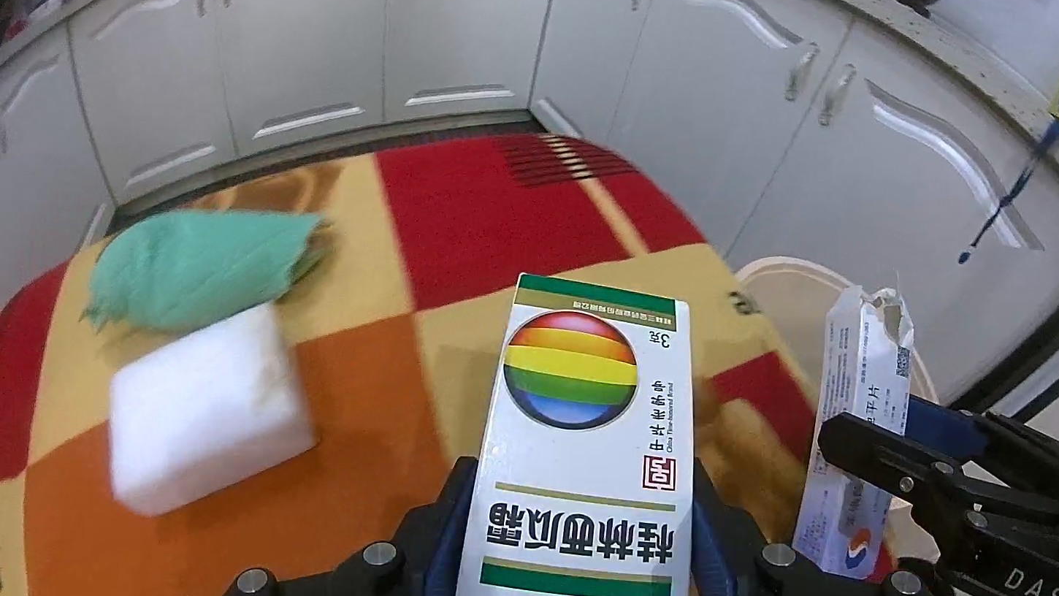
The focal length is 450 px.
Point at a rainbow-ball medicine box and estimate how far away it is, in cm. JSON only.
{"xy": [574, 575], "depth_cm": 8.7}
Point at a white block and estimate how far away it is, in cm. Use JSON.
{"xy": [209, 410], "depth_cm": 11.5}
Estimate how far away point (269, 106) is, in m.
0.855
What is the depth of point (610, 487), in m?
0.098
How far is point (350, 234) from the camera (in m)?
0.217
